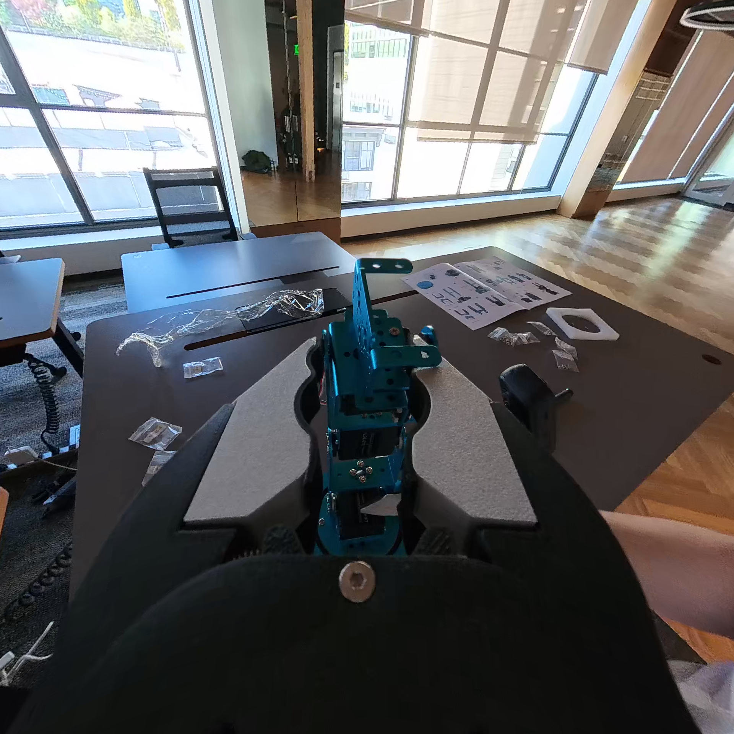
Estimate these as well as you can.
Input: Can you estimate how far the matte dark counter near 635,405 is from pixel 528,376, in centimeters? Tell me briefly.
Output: Between pixel 528,376 and the matte dark counter near 635,405, the distance is 48.7 cm.
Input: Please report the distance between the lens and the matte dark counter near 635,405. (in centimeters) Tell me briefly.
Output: The depth of the matte dark counter near 635,405 is 56.2 cm.
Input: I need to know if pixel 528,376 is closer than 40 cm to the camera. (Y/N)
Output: Y.
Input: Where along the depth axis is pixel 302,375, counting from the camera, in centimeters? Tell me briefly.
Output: Pixel 302,375 appears at a camera distance of 10.6 cm.
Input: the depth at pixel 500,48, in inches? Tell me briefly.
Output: The depth of pixel 500,48 is 146.2 in.
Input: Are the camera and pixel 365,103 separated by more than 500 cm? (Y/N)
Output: N.
